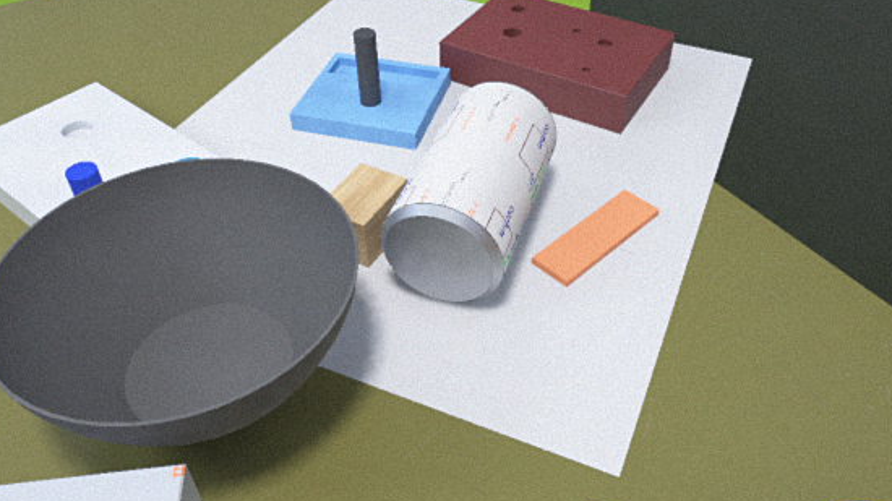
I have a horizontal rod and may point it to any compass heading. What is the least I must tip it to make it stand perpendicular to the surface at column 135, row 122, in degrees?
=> 90
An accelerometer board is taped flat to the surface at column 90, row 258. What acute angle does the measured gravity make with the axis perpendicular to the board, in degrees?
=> 62
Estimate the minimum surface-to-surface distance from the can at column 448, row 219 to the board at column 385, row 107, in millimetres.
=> 30
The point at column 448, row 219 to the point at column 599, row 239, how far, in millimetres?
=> 112
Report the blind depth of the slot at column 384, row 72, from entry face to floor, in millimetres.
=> 7
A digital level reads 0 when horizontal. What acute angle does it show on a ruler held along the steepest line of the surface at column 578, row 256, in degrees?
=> 0
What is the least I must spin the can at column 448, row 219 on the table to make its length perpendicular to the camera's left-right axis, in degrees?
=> 20
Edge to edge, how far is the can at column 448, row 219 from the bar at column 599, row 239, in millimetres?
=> 15
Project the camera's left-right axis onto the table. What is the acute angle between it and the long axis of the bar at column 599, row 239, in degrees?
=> 43
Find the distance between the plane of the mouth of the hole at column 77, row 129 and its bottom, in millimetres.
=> 6
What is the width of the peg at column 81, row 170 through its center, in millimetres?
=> 17
